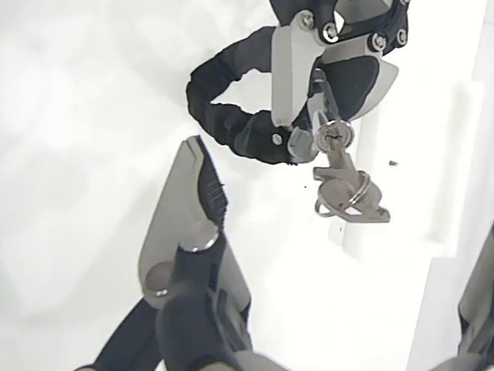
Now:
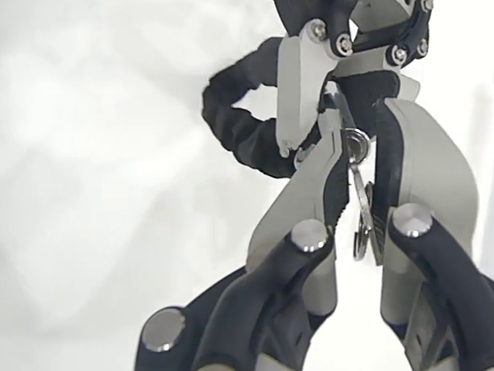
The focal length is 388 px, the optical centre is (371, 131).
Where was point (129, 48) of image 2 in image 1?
[118, 41]
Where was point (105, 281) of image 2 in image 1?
[90, 270]
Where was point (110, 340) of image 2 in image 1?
[93, 329]
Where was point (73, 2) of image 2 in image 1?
out of view
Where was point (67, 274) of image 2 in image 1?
[52, 263]
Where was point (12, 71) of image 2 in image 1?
[1, 61]
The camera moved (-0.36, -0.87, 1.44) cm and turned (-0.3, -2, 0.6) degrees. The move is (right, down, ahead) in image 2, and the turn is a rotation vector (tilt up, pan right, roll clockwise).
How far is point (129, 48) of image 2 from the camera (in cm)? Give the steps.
In image 1: (118, 41)
Lens distortion: small
With the camera's turn undone = (118, 41) rotated by (0.3, 2, -0.6) degrees = (136, 43)
Parallax in x = 136 - 129 = 7 px, too small to triangulate
Estimated depth ~ 37.4 cm
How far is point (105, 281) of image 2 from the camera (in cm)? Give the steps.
In image 1: (90, 270)
Lens distortion: too large to triangulate
Estimated depth ~ 39.3 cm
